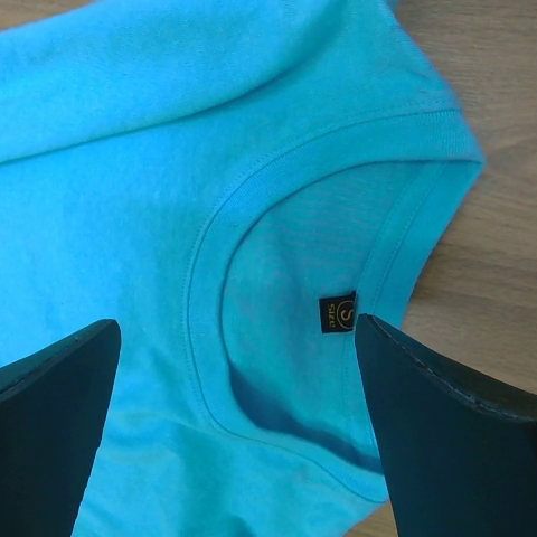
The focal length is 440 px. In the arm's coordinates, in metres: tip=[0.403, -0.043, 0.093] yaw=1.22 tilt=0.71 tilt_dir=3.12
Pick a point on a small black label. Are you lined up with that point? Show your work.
Small black label: at (337, 308)
Where the gripper would land, going straight down: (277, 285)
Offset right in the image ≈ 0.028 m
Offset up in the image ≈ -0.009 m
Image right, in the arm's axes = (cos(yaw), sin(yaw)) = (cos(1.22), sin(1.22)) = (0.344, 0.939)
Image up, in the arm's axes = (-sin(yaw), cos(yaw)) = (-0.939, 0.344)
Move = offset right × image right + offset up × image up = 0.028 × (0.344, 0.939) + (-0.009) × (-0.939, 0.344) = (0.018, 0.023) m
New position = tip + move = (0.403, -0.043) + (0.018, 0.023) = (0.421, -0.020) m
Length of the move = √(0.018² + 0.023²) = 0.029 m
Lined up (within 0.02 m)? 0.029 ≥ 0.02, so no
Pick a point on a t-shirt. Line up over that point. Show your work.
T-shirt: at (231, 178)
Where the gripper would land, going straight down: (277, 285)
Offset right in the image ≈ -0.020 m
Offset up in the image ≈ 0.050 m
Image right, in the arm's axes = (cos(yaw), sin(yaw)) = (cos(1.22), sin(1.22)) = (0.344, 0.939)
Image up, in the arm's axes = (-sin(yaw), cos(yaw)) = (-0.939, 0.344)
Move = offset right × image right + offset up × image up = -0.020 × (0.344, 0.939) + 0.050 × (-0.939, 0.344) = (-0.054, -0.002) m
New position = tip + move = (0.403, -0.043) + (-0.054, -0.002) = (0.349, -0.045) m
Length of the move = √((-0.054)² + (-0.002)²) = 0.054 m
Lined up to begin with (within 0.02 m)? 0.054 ≥ 0.02, so no
